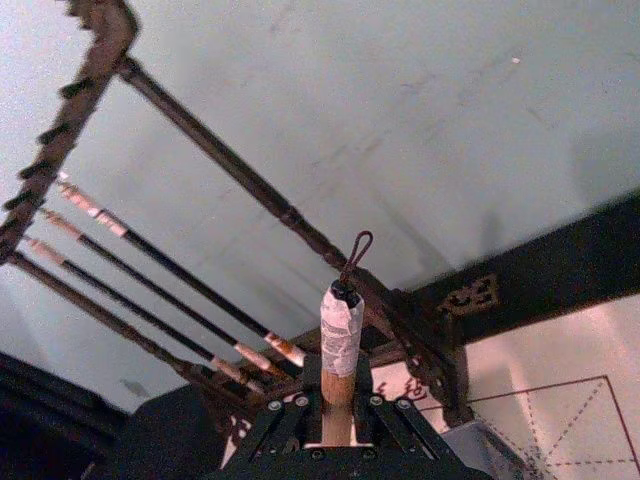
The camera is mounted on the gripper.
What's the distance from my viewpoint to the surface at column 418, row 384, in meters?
It's roughly 0.354 m from the lens.

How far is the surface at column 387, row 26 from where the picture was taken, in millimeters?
I'd say 277 mm.

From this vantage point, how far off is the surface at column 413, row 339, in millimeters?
Roughly 292 mm.

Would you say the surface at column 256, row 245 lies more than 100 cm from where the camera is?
No.

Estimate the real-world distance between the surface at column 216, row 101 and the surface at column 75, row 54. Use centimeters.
Around 13.2 cm.

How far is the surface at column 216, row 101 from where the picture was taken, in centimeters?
That's 34.3 cm.

